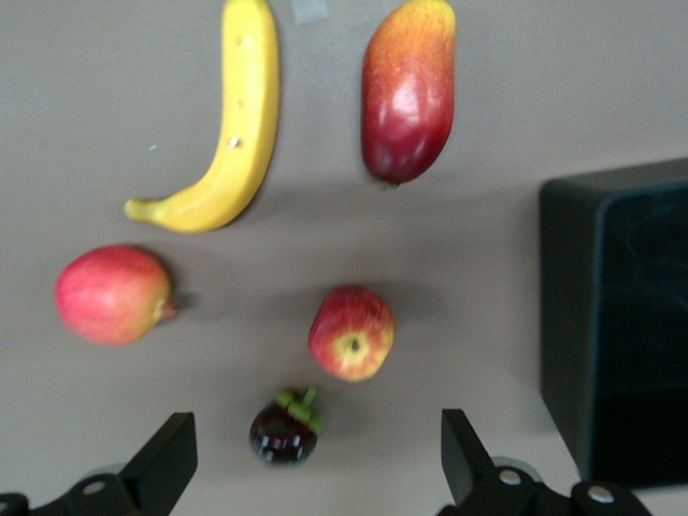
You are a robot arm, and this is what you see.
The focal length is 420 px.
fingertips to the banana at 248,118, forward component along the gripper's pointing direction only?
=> Approximately 13.7 centimetres.
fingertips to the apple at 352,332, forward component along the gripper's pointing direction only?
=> Approximately 15.2 centimetres.
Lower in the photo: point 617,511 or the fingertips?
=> Point 617,511.
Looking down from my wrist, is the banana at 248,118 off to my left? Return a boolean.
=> True
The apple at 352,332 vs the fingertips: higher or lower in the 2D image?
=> Higher.
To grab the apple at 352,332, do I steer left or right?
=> Right.
